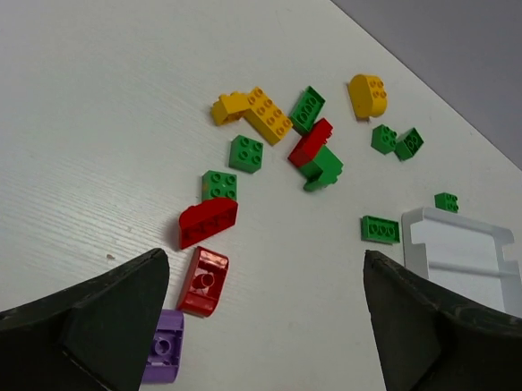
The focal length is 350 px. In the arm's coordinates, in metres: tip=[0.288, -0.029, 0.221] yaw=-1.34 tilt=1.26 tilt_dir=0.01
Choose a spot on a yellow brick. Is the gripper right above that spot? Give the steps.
Yellow brick: at (264, 116)
Spot straight below the gripper: (143, 294)
Offset right in the picture ≈ 0.106 m
Offset up in the picture ≈ 0.207 m
Picture right, in the arm's axes = (cos(yaw), sin(yaw)) = (cos(-1.34), sin(-1.34)) = (0.229, -0.973)
Picture up, in the arm's axes = (-sin(yaw), cos(yaw)) = (0.973, 0.229)
Move = offset right * picture right + offset up * picture up = 0.106 * (0.229, -0.973) + 0.207 * (0.973, 0.229) = (0.226, -0.056) m
Goal = tip + move = (0.288, -0.029) + (0.226, -0.056) = (0.514, -0.085) m
Distance to move = sqrt(0.226^2 + (-0.056)^2) = 0.233 m
Lined up (within 0.02 m)? 0.233 >= 0.02, so no
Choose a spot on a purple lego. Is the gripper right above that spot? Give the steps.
Purple lego: at (163, 361)
Spot straight below the gripper: (143, 294)
Offset right in the picture ≈ 0.020 m
Offset up in the picture ≈ -0.057 m
Picture right, in the arm's axes = (cos(yaw), sin(yaw)) = (cos(-1.34), sin(-1.34)) = (0.229, -0.973)
Picture up, in the arm's axes = (-sin(yaw), cos(yaw)) = (0.973, 0.229)
Move = offset right * picture right + offset up * picture up = 0.020 * (0.229, -0.973) + (-0.057) * (0.973, 0.229) = (-0.051, -0.033) m
Goal = tip + move = (0.288, -0.029) + (-0.051, -0.033) = (0.237, -0.062) m
Distance to move = sqrt((-0.051)^2 + (-0.033)^2) = 0.061 m
Lined up (within 0.02 m)? 0.061 >= 0.02, so no
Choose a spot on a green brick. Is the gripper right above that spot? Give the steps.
Green brick: at (246, 151)
Spot straight below the gripper: (143, 294)
Offset right in the picture ≈ 0.085 m
Offset up in the picture ≈ 0.156 m
Picture right, in the arm's axes = (cos(yaw), sin(yaw)) = (cos(-1.34), sin(-1.34)) = (0.229, -0.973)
Picture up, in the arm's axes = (-sin(yaw), cos(yaw)) = (0.973, 0.229)
Move = offset right * picture right + offset up * picture up = 0.085 * (0.229, -0.973) + 0.156 * (0.973, 0.229) = (0.171, -0.047) m
Goal = tip + move = (0.288, -0.029) + (0.171, -0.047) = (0.459, -0.076) m
Distance to move = sqrt(0.171^2 + (-0.047)^2) = 0.177 m
Lined up (within 0.02 m)? 0.177 >= 0.02, so no
